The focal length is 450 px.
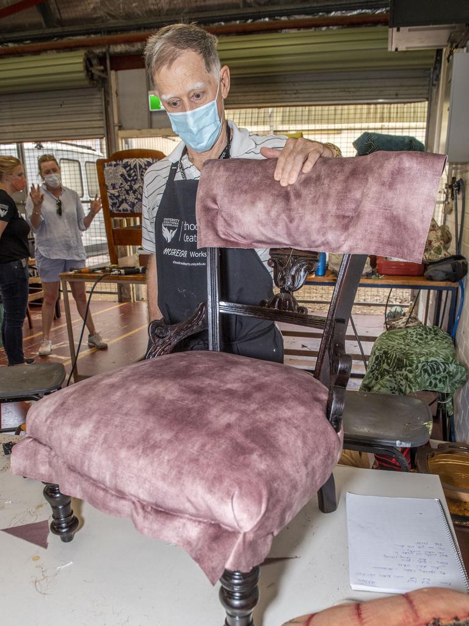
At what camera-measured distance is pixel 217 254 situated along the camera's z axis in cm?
117

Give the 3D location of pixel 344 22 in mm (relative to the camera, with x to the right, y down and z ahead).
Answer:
(1065, -2816, 4422)

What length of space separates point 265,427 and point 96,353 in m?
3.33

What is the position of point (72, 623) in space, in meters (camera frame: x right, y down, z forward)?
(-0.30, 0.58, 0.85)

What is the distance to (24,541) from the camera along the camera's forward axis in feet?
3.47

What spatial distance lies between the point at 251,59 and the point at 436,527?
5.01 meters

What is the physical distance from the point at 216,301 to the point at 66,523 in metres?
0.63

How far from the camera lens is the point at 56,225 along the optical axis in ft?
12.2

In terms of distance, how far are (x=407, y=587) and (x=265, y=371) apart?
0.50m

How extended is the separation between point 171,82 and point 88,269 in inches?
78.8

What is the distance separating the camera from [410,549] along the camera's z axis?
0.99 m

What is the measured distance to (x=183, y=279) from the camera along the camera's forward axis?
1.44 m

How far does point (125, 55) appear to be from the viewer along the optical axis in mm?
5270

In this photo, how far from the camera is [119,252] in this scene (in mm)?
5973

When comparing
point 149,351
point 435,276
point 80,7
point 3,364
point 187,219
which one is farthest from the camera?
point 80,7

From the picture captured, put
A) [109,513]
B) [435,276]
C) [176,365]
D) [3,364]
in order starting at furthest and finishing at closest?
1. [3,364]
2. [435,276]
3. [176,365]
4. [109,513]

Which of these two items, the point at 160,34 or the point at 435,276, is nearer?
the point at 160,34

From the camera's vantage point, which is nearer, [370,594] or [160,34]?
[370,594]

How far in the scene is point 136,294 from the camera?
6055mm

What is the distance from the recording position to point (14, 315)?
10.2ft

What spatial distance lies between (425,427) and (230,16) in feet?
15.3

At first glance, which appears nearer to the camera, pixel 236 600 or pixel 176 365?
pixel 236 600

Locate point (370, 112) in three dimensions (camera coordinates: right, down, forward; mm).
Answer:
(1500, -2208, 5023)
